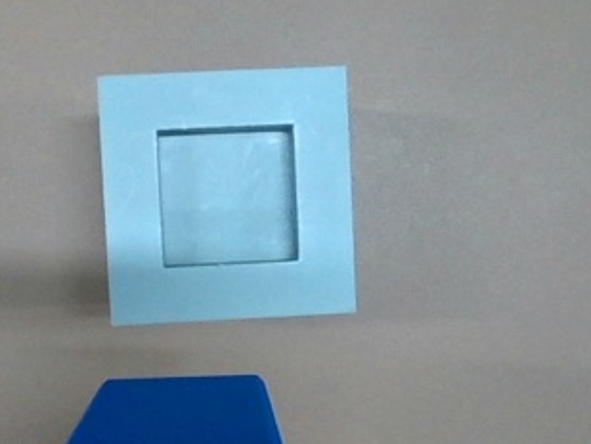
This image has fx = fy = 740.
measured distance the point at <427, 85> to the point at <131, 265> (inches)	6.9
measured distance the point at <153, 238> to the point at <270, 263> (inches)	1.7
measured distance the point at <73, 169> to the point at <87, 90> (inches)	1.4
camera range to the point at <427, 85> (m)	0.361
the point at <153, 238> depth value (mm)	263
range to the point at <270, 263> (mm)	269
